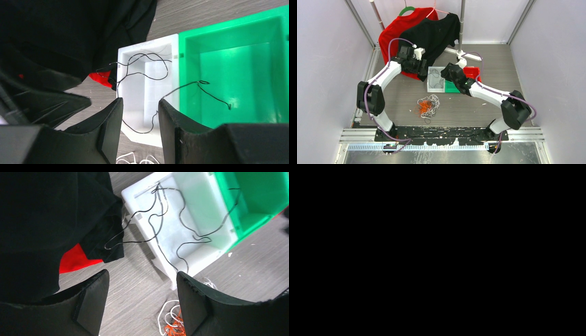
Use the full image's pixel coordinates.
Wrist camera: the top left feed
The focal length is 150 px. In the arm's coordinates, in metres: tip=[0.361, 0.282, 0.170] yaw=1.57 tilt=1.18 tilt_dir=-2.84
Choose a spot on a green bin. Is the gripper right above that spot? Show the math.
Green bin: at (238, 30)
Where the gripper would land: (189, 107)
Offset right in the image ≈ 0.092 m
Offset up in the image ≈ 0.088 m
Image right, in the arm's axes = (cos(yaw), sin(yaw)) = (cos(1.57), sin(1.57)) = (0.001, 1.000)
Image up, in the arm's axes = (-sin(yaw), cos(yaw)) = (-1.000, 0.001)
Move = offset right · image right + offset up · image up = 0.092 · (0.001, 1.000) + 0.088 · (-1.000, 0.001) = (-0.088, 0.092) m
Goal = tip + move = (0.361, 0.282) + (-0.088, 0.092) = (0.273, 0.374) m
Distance to move = √((-0.088)² + 0.092²) = 0.127 m
Lined up (within 0.02 m)? 0.127 ≥ 0.02, so no
